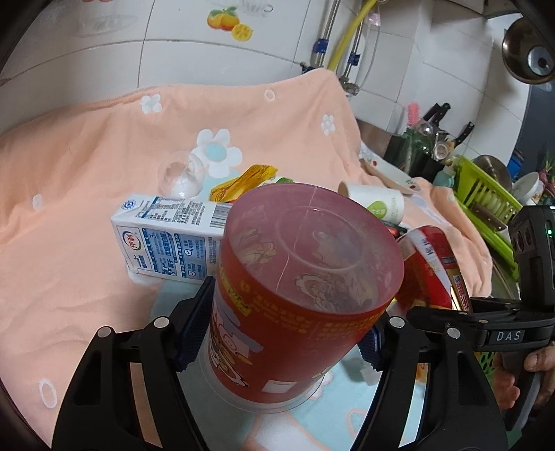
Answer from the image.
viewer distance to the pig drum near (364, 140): Not in this picture.
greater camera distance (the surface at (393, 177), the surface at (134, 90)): The surface at (393, 177).
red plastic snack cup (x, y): (302, 278)
